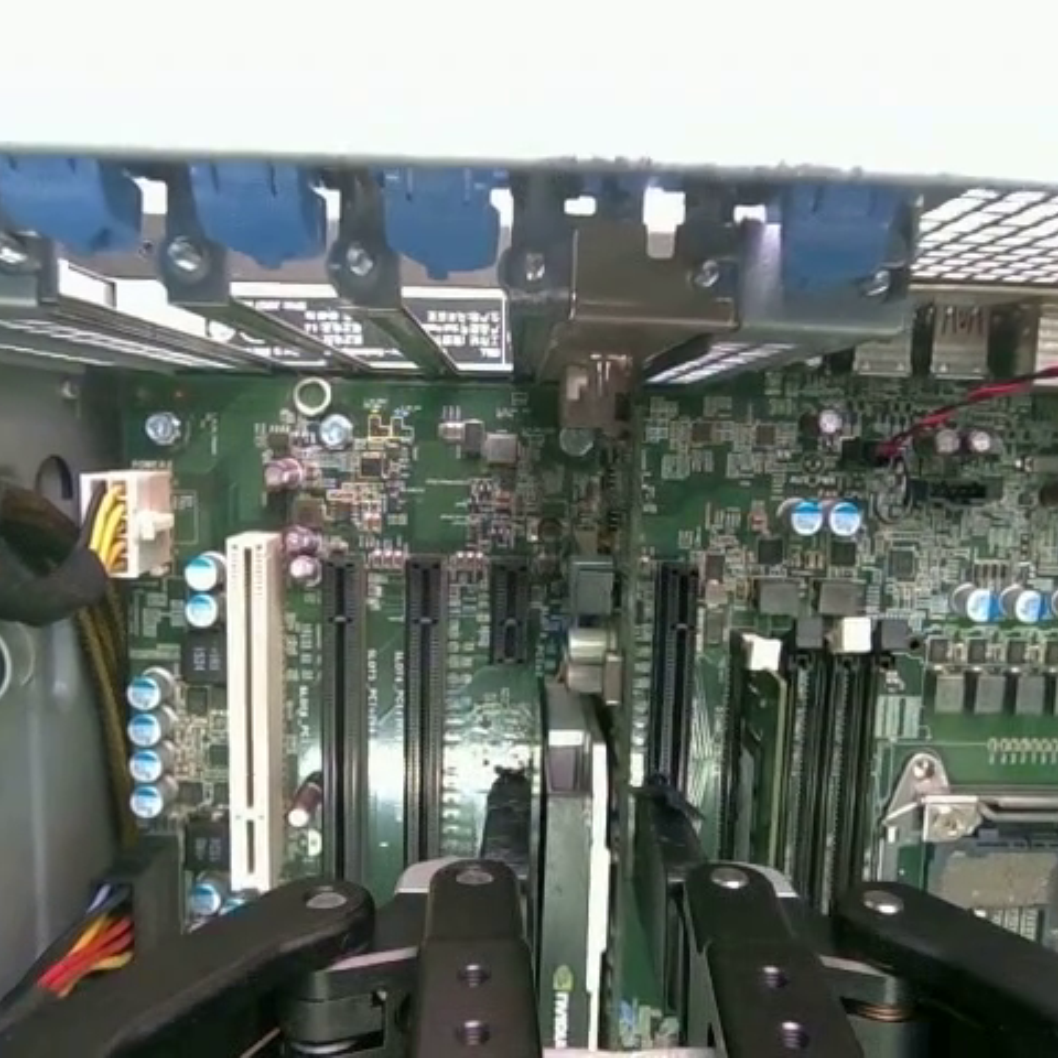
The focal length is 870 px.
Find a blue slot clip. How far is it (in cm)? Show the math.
Location: (256, 210)
Opposite edges: (197, 212), (325, 212)
Apparent span = 325 - 197 = 128 px
Real span ≈ 1.3 cm
Depth = focal length × real span / apparent span = 870 × 1.3 / 128 = 8.8 cm
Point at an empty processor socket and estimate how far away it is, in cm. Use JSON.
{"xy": [1008, 827], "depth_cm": 22.4}
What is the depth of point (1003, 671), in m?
0.220
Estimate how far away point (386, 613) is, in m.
0.215
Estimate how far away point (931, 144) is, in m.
0.061
